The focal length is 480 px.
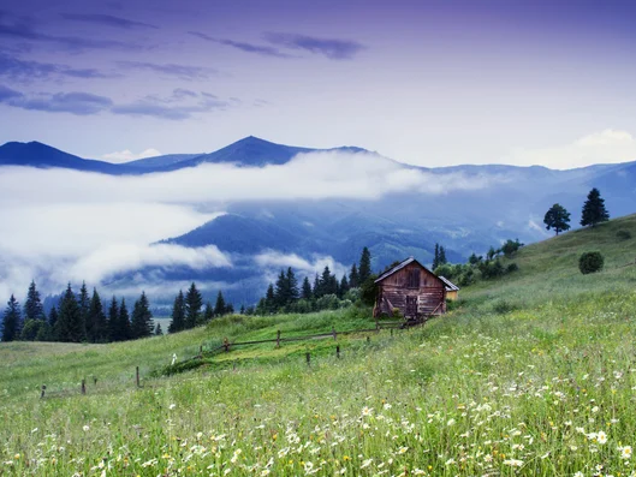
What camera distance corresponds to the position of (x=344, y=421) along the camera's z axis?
6.70 metres

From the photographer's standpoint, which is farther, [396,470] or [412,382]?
[412,382]

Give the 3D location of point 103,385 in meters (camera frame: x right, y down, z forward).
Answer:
(-12.71, 8.74, 28.89)

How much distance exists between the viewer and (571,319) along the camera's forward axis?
789 inches

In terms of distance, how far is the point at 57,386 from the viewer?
35471 mm

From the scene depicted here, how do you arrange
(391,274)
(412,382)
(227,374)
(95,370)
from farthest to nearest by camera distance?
(391,274), (95,370), (227,374), (412,382)

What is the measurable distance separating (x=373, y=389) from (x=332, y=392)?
1538 millimetres

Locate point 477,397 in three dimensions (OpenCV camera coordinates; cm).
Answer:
(233, 232, 703)

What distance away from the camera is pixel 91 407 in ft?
58.3

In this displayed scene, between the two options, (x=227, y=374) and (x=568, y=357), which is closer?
(x=568, y=357)

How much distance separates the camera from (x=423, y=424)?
234 inches

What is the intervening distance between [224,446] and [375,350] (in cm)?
1869

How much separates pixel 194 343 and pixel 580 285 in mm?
39705

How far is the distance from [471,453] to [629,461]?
4.59 feet

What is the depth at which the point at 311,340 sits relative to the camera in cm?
4222

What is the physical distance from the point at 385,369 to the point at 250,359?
22457mm

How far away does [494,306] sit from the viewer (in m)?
37.3

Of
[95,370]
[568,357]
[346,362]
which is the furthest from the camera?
[95,370]

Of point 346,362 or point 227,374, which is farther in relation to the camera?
point 227,374

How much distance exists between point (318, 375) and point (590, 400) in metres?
12.5

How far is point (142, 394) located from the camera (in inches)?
774

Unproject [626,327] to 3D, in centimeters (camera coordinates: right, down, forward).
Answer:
(914, 264, 1425)

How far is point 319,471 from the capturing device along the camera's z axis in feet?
17.8
